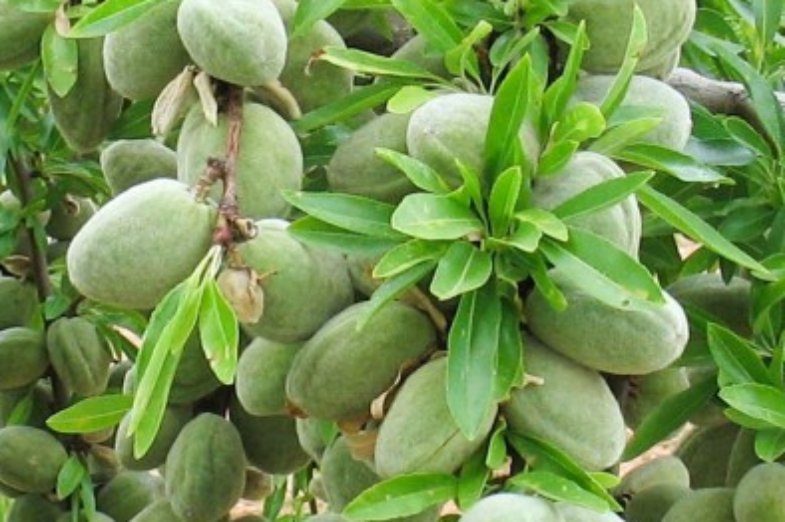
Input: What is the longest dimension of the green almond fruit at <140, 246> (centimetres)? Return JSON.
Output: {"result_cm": 3.6}
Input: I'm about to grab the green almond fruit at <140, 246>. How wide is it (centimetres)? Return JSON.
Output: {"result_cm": 2.5}
